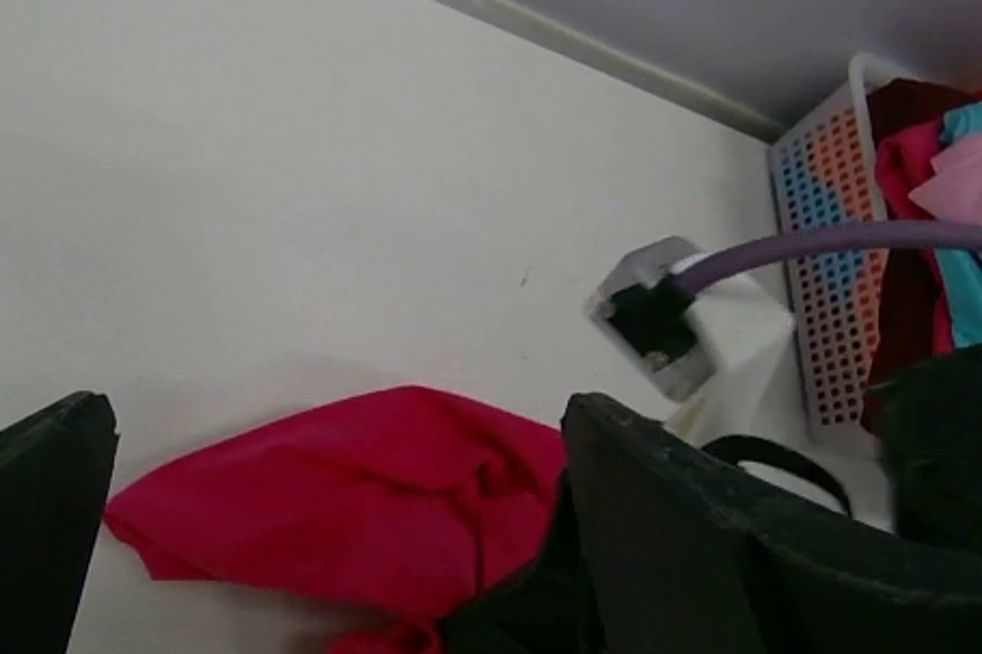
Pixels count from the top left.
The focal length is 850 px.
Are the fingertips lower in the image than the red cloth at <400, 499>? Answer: no
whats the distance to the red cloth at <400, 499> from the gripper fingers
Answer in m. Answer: 0.246
